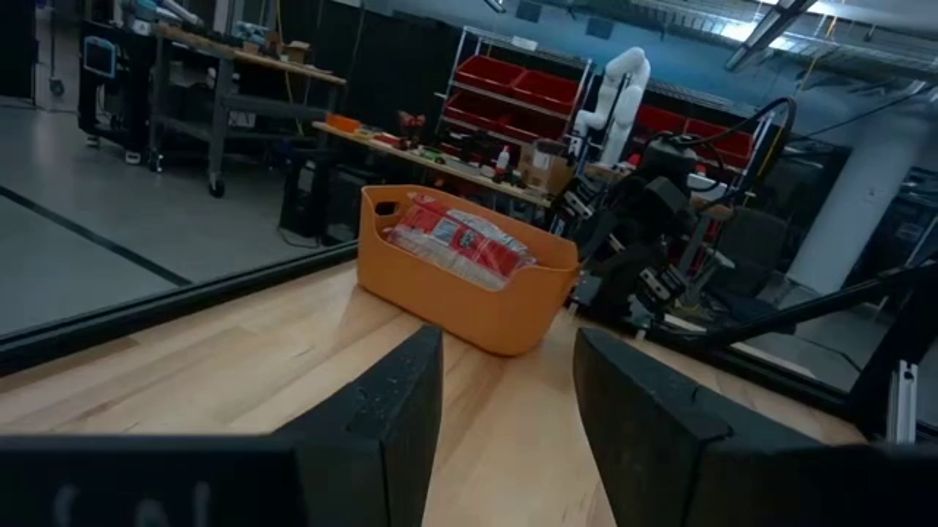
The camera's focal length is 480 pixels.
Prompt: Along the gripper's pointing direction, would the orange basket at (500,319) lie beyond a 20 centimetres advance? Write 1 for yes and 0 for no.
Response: 1

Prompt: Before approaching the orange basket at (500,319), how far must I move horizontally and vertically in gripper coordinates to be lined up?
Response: right by 2.0 centimetres, down by 17.7 centimetres

